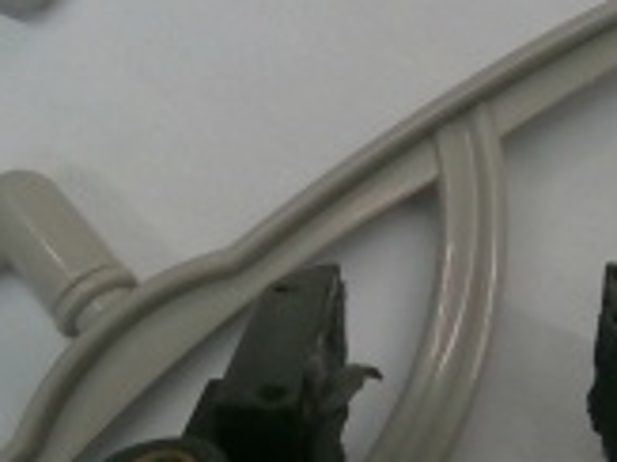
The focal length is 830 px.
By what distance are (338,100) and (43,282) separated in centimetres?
5.4

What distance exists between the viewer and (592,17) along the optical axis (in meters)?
0.125

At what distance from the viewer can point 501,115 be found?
126 mm

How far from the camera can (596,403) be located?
11.2 centimetres

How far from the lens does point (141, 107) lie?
0.471 ft

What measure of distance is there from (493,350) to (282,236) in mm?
37

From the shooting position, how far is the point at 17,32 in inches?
5.96

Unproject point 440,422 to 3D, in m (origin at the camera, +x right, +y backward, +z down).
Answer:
(0.019, -0.117, 0.028)

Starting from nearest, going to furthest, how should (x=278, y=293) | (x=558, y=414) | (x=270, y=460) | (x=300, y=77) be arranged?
(x=270, y=460)
(x=278, y=293)
(x=558, y=414)
(x=300, y=77)

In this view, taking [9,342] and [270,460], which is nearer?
[270,460]

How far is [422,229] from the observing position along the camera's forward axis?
12.9cm

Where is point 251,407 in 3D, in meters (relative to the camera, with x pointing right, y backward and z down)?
(-0.005, -0.072, 0.015)

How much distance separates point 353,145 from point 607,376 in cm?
6.1

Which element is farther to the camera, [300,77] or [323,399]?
[300,77]

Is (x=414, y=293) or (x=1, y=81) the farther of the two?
(x=1, y=81)

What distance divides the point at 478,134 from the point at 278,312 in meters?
0.051

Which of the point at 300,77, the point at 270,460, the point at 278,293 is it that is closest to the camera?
the point at 270,460

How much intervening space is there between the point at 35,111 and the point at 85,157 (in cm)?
1.2

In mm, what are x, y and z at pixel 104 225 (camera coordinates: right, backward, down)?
(-33, -139, -1)

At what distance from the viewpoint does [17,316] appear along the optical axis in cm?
13.7

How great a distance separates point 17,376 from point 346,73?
0.072 m

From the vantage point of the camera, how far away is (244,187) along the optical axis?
13.6cm

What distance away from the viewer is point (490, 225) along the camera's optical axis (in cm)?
12.2
